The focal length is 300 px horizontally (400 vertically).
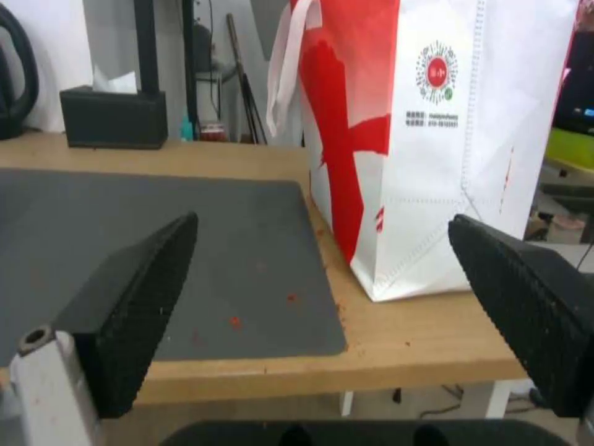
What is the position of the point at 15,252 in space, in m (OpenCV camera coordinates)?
(-0.342, 0.026, 0.366)

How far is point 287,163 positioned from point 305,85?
40.1cm

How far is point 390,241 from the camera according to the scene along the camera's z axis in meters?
0.330

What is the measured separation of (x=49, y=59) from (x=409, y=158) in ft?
2.941

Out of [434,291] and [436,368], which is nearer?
[436,368]

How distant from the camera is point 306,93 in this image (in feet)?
1.248

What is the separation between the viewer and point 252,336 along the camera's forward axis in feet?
0.953

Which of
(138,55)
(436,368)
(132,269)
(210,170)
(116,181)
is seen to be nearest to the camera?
(132,269)

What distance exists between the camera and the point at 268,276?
371mm

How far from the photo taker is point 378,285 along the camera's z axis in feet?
1.121

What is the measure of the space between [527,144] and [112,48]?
0.966m

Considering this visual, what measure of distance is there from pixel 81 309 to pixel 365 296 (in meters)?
0.317

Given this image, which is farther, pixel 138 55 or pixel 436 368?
pixel 138 55

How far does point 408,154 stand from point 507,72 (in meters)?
0.116

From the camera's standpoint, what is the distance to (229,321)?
0.303 meters

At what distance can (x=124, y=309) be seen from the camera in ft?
0.238

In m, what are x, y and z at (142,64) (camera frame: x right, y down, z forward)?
(-0.459, -0.353, 0.891)

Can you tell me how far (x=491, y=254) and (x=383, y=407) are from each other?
50.05 inches

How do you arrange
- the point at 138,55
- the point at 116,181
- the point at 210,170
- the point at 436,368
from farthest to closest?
1. the point at 138,55
2. the point at 210,170
3. the point at 116,181
4. the point at 436,368

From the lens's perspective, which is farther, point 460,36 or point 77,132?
point 77,132

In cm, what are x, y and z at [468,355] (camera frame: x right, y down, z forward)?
(16.6, 9.7, 29.4)

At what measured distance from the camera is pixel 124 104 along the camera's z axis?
70.6 centimetres

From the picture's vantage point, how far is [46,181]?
54.3 centimetres
